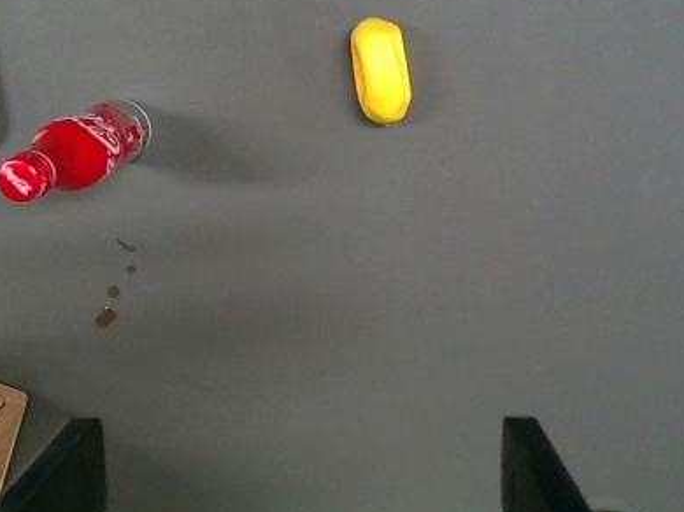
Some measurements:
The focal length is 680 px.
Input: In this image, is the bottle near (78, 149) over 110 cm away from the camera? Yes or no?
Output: no
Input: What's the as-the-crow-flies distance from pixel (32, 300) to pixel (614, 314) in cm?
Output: 53.0 cm
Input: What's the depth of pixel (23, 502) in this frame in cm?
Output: 11.0 cm
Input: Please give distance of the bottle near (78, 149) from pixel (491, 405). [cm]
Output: 43.6 cm
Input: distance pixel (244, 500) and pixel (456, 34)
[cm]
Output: 48.6 cm
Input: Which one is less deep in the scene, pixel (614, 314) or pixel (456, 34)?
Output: pixel (456, 34)
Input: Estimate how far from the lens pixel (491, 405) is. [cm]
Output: 65.4 cm
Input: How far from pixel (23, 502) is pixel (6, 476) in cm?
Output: 64.6 cm
